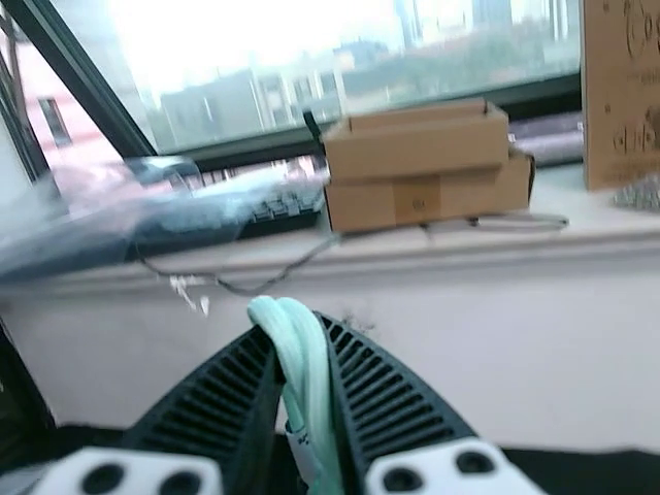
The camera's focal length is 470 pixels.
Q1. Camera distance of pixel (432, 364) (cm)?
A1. roughly 45.9 cm

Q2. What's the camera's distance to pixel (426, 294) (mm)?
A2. roughly 429 mm

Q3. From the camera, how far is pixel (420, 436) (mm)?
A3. roughly 85 mm

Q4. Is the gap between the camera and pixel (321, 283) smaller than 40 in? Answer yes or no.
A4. yes

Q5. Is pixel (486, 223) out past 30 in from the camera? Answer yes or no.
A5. no

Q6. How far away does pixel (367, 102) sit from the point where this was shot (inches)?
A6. roughly 25.2 in

